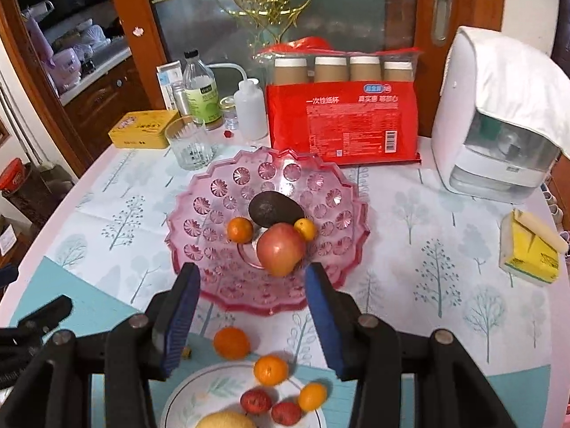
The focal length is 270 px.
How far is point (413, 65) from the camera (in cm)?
37.3
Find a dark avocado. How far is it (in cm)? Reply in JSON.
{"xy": [275, 209], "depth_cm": 38.7}
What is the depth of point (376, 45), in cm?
46.5
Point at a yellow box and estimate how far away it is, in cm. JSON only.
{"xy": [143, 129], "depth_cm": 60.1}
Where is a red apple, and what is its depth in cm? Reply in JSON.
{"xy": [280, 248], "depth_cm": 32.8}
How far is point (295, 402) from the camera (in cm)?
25.1
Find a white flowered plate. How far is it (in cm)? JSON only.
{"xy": [180, 411], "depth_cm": 25.4}
